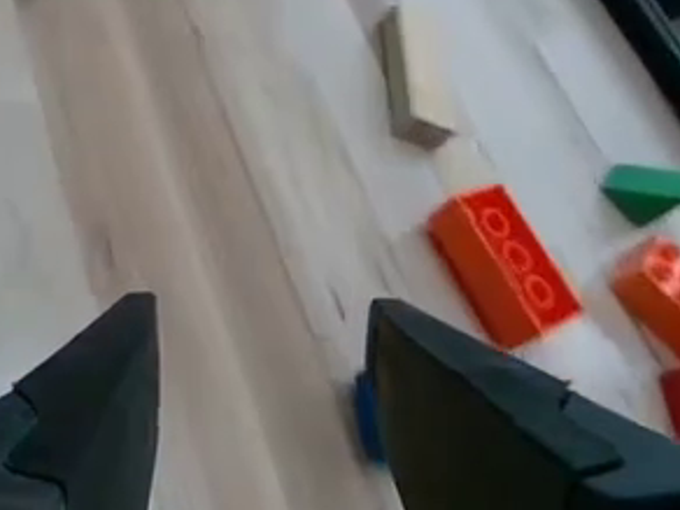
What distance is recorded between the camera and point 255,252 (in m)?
0.281

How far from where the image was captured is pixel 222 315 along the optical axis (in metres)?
0.261

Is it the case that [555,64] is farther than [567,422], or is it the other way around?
[555,64]

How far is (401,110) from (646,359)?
15.8 cm

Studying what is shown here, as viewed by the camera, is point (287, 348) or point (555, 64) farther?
point (555, 64)

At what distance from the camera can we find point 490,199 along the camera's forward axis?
0.336 metres

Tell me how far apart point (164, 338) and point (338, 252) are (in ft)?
0.283

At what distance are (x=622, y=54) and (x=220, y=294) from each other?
0.362 meters

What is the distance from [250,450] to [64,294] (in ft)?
0.253

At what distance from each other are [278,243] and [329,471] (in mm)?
84

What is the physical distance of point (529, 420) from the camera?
0.241 ft

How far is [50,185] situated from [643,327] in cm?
28.2

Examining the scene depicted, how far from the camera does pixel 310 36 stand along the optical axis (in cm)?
35.7

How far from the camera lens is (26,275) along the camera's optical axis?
22.7 centimetres

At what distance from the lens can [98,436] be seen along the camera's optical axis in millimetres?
66

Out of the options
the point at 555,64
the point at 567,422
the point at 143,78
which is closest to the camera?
the point at 567,422

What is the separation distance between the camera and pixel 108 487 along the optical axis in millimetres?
71

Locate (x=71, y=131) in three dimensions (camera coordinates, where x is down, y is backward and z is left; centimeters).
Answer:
(-4.4, -25.9, 9.7)

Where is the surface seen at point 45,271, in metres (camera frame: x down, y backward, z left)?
(0.006, -0.231, 0.094)

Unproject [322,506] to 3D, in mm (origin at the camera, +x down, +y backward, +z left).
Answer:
(80, -250, 7)

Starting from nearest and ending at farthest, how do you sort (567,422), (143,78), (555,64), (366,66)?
(567,422), (143,78), (366,66), (555,64)

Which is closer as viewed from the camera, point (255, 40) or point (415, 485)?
point (415, 485)

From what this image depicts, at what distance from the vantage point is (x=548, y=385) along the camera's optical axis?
0.269 ft
